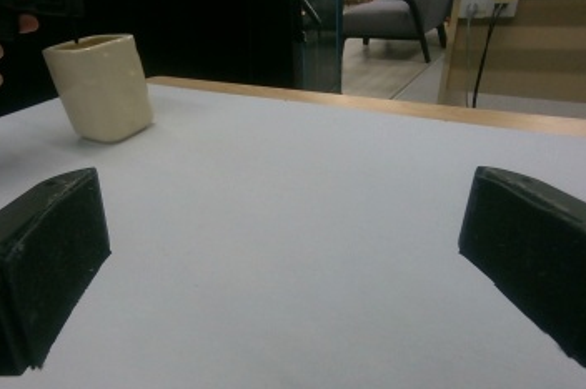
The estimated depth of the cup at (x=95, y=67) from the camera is 38 centimetres.
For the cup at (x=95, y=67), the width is 10 centimetres.
